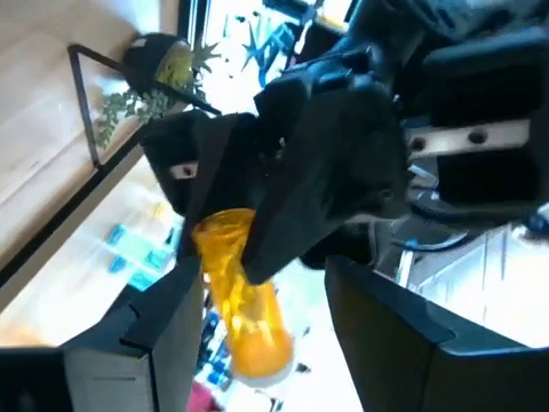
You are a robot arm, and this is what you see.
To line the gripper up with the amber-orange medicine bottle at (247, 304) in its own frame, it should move 7mm left and 24mm down.
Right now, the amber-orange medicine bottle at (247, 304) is 29mm from the gripper tips.
